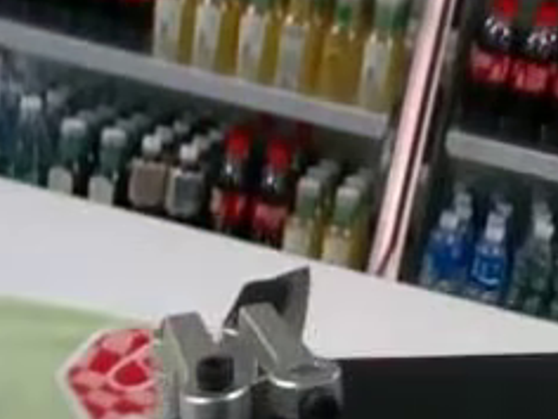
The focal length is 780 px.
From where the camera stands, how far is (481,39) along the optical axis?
1237mm

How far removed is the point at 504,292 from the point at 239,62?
0.605 m

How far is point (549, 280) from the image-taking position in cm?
128.6

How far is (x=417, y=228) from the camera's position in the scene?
4.247 ft

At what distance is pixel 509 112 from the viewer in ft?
4.158

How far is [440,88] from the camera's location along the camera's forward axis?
1211mm

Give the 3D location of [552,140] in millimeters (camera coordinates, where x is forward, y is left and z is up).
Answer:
(1255, -461, 115)

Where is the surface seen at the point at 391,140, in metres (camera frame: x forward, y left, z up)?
(1.246, -0.182, 0.110)

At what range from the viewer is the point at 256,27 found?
1341 millimetres

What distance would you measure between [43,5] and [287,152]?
0.481 metres

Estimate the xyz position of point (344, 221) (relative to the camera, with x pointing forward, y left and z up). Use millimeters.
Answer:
(1374, -117, -20)

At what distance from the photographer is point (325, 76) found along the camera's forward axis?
52.73 inches

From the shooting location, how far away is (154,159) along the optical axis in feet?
4.737

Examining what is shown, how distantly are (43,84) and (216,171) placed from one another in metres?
0.401

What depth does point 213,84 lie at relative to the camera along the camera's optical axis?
4.429 feet
